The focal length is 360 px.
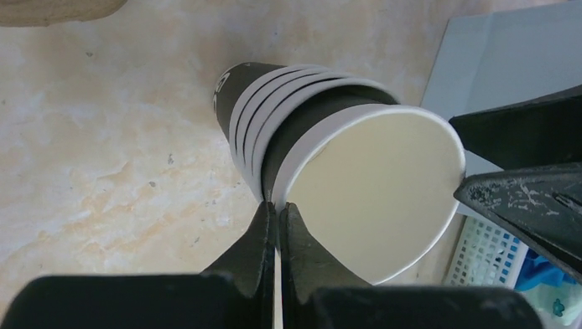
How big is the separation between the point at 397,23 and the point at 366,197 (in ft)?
0.910

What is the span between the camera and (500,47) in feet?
1.227

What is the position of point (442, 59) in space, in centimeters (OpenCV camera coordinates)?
(17.7, -12.4, 42.9)

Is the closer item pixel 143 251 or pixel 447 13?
pixel 143 251

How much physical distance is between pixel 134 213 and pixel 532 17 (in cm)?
41.1

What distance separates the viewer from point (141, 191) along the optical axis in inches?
11.62

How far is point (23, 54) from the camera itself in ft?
0.771

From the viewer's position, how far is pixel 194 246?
0.331 meters

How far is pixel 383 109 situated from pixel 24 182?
257 millimetres

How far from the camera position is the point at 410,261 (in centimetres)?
17.2

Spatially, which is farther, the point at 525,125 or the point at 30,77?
the point at 30,77

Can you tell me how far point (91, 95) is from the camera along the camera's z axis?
261mm

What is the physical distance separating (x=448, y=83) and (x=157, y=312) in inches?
17.40

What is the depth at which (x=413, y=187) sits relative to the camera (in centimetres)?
17.4

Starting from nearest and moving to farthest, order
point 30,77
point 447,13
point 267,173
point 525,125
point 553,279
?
point 267,173, point 525,125, point 30,77, point 447,13, point 553,279

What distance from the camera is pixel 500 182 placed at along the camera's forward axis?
0.491 feet

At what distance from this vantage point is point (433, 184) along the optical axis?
168 millimetres

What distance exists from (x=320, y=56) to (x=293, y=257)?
294mm

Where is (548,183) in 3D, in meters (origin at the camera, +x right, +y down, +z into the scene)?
(0.101, 0.008, 0.144)

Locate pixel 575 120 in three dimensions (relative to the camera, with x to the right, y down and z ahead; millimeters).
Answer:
(149, -23, 193)

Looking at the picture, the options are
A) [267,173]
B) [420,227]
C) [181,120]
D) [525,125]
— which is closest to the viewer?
[267,173]

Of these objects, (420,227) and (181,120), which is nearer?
(420,227)

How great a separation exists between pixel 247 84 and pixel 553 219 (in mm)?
176
